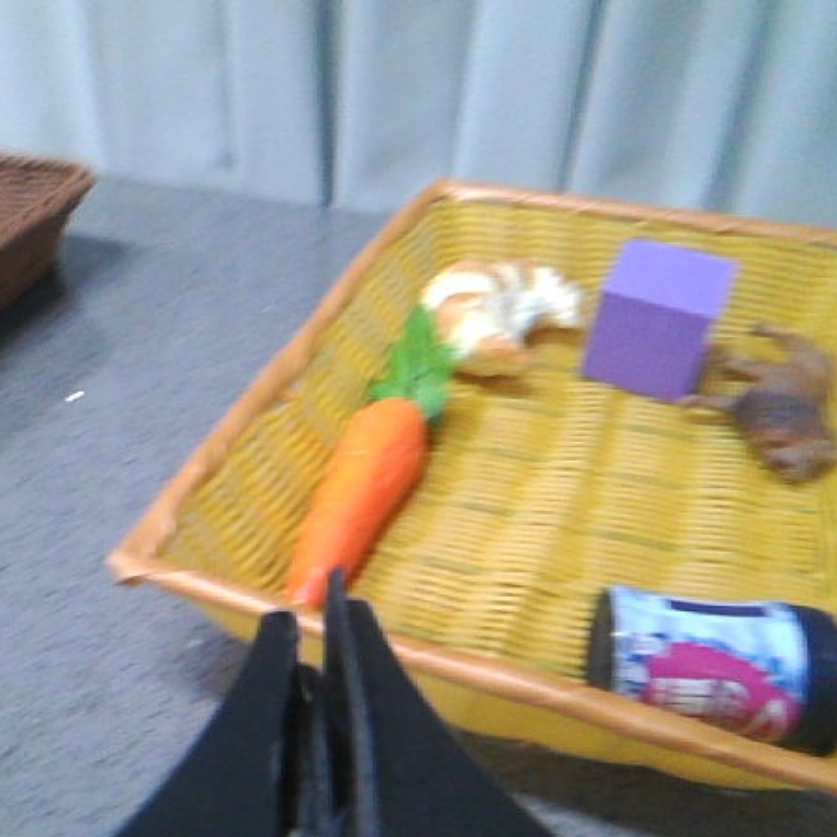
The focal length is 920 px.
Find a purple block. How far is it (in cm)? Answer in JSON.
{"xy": [666, 289], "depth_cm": 48.5}
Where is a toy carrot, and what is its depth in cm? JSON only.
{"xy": [375, 465], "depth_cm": 41.6}
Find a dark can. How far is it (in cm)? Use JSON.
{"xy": [752, 670], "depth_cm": 30.3}
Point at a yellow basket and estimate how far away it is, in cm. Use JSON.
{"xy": [571, 485], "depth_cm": 45.3}
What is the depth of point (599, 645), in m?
0.33
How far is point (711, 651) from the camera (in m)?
0.31
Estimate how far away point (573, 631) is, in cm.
37.5
